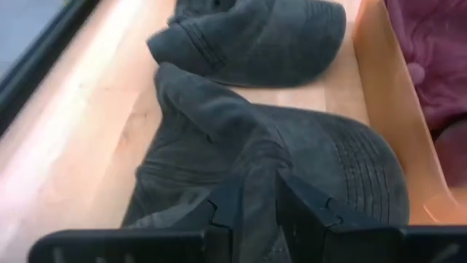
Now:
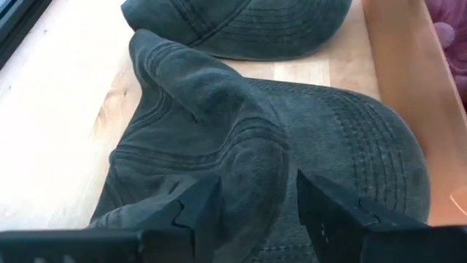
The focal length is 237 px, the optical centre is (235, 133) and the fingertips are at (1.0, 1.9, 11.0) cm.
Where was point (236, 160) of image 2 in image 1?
[250, 175]
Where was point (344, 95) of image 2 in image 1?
[338, 120]
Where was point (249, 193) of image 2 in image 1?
[262, 202]
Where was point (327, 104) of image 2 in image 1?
[323, 129]
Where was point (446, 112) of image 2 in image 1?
[418, 138]
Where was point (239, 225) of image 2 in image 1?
[251, 228]
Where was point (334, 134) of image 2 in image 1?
[330, 154]
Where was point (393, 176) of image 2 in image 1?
[379, 189]
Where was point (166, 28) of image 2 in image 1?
[184, 60]
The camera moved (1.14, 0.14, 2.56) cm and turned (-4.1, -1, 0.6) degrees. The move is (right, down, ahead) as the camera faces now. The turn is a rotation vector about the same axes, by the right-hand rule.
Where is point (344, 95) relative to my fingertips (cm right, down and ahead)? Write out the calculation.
In image 1: (338, 120)
Lens distortion: small
With the camera's turn undone = (338, 120) rotated by (4.1, 1, -0.6) degrees = (343, 102)
Shift in y = 102 − 95 = 7 px, too small to triangulate
Depth by eye ≈ 14.0 cm
Right of the camera = (x − centre x) × depth ÷ focal length = (344 − 235) × 14.0 ÷ 237 = 6.4 cm
Down from the camera = (y − centre y) × depth ÷ focal length = (95 − 133) × 14.0 ÷ 237 = -2.2 cm
From the fingertips = (right, down, depth) − fingertips = (6.4, -2.2, 14.0) − (1.0, 1.9, 11.0) = (5.4, -4.1, 3.0) cm
Would the fingertips close on that exact spot? no
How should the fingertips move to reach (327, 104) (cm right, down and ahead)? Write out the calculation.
In image 1: (323, 129)
Lens distortion: small
With the camera's turn undone = (323, 129) rotated by (4.1, 1, -0.6) degrees = (328, 111)
Shift in y = 111 − 104 = 7 px, too small to triangulate
Depth by eye ≈ 13.5 cm
Right of the camera = (x − centre x) × depth ÷ focal length = (327 − 235) × 13.5 ÷ 237 = 5.2 cm
Down from the camera = (y − centre y) × depth ÷ focal length = (104 − 133) × 13.5 ÷ 237 = -1.7 cm
From the fingertips = (right, down, depth) − fingertips = (5.2, -1.7, 13.5) − (1.0, 1.9, 11.0) = (4.2, -3.6, 2.5) cm
Would the fingertips close on that exact spot? no
